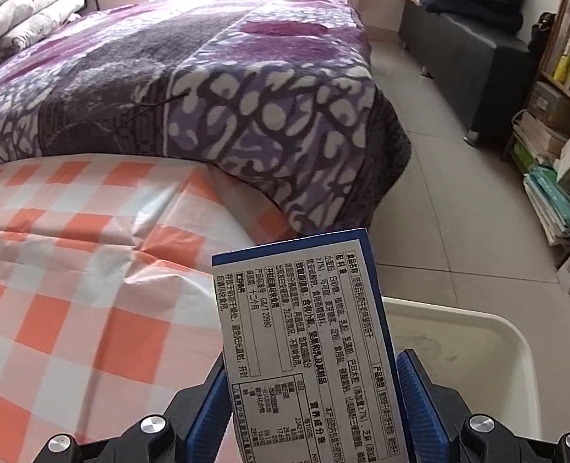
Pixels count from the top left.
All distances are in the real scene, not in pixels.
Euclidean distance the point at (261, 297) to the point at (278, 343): 1.6 centimetres
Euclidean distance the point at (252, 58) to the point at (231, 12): 50.0 centimetres
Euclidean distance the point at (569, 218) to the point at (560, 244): 17.9 centimetres
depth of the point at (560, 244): 70.8 centimetres
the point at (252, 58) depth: 46.0 centimetres
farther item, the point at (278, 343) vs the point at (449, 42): the point at (449, 42)
